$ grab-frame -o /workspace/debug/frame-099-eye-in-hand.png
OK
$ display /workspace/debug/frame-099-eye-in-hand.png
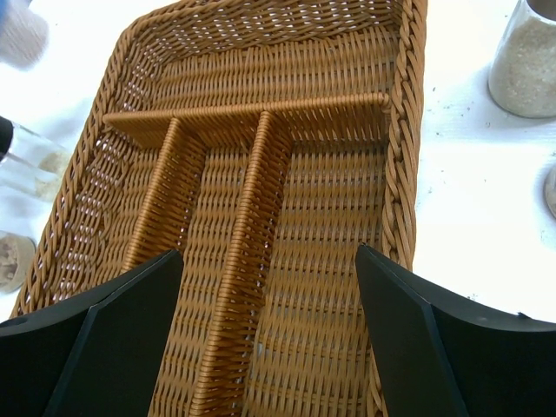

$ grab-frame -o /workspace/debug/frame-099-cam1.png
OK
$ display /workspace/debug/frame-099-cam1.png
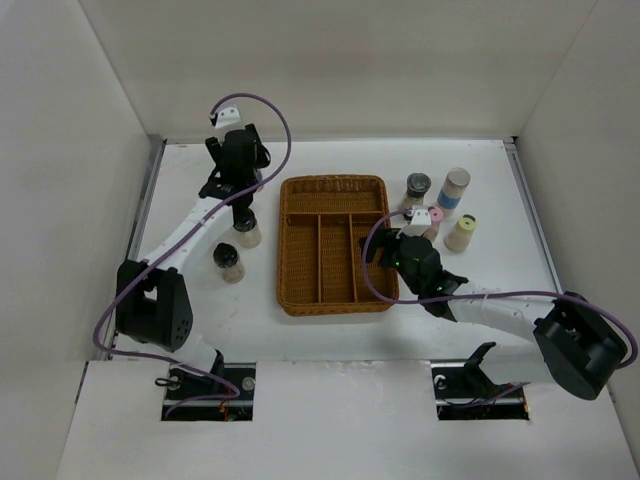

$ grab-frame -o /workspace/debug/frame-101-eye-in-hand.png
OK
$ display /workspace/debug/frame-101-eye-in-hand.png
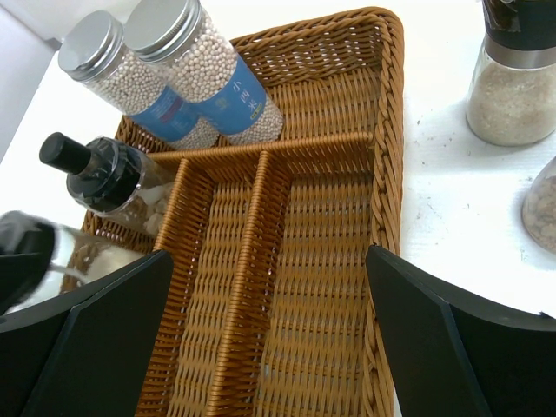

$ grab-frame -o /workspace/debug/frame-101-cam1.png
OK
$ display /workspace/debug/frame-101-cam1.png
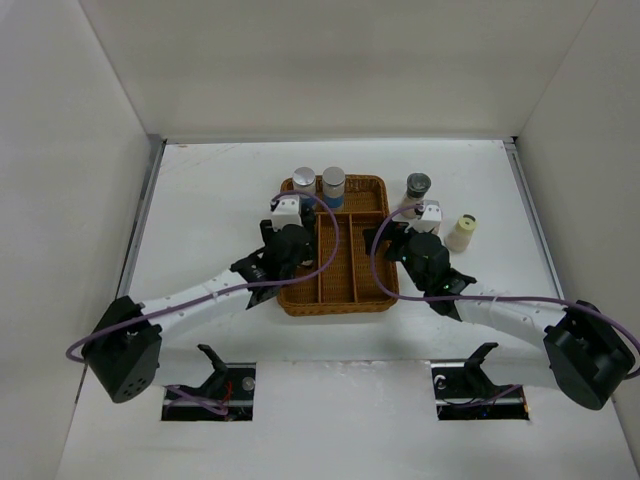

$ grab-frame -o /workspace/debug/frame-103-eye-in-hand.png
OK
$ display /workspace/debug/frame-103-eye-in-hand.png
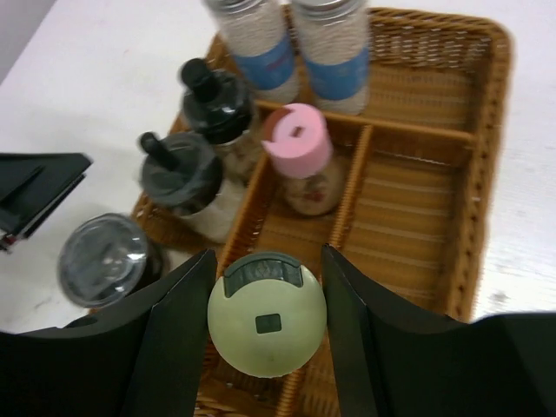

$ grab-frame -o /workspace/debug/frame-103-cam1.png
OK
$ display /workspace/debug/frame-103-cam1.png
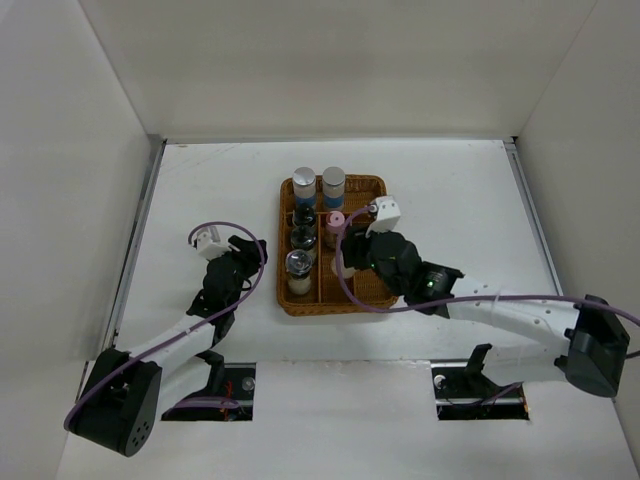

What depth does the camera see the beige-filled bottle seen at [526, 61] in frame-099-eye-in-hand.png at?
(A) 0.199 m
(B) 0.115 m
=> A
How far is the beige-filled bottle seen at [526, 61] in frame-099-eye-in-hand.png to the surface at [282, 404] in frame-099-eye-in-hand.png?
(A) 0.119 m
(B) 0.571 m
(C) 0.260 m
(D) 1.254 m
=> C
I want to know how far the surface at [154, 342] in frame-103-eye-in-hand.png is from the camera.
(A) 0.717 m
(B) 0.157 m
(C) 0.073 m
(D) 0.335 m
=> C
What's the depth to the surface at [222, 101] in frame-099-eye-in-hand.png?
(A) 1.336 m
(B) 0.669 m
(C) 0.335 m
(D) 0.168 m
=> C
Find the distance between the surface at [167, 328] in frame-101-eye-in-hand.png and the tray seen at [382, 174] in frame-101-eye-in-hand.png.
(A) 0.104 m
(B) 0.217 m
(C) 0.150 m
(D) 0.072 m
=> B
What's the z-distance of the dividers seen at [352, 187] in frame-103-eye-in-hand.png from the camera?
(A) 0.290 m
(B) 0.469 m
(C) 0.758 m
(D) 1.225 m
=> A
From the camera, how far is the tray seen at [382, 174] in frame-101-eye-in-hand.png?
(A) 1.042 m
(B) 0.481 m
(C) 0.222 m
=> C
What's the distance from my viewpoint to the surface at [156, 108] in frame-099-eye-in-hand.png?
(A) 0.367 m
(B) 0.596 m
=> A
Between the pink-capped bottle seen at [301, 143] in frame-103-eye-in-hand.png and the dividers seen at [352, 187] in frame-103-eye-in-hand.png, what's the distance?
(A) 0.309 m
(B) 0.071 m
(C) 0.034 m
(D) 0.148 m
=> B
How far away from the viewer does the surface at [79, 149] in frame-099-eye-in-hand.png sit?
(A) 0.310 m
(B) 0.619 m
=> A
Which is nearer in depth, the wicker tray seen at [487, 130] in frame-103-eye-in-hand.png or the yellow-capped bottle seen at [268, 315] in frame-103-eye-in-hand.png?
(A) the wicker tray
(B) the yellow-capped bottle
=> B
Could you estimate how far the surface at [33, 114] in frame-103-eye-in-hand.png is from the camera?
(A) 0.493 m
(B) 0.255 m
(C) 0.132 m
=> A
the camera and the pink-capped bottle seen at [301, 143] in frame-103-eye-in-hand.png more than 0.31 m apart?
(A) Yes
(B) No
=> B
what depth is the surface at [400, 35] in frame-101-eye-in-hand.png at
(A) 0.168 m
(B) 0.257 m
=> B
